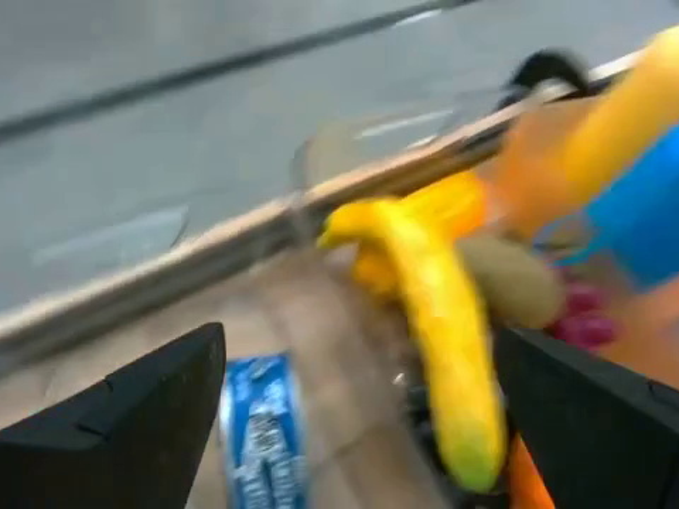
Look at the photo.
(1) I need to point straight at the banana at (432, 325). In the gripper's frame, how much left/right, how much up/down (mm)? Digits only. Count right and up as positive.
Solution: 41, -47
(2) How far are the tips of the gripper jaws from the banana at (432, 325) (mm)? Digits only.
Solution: 112
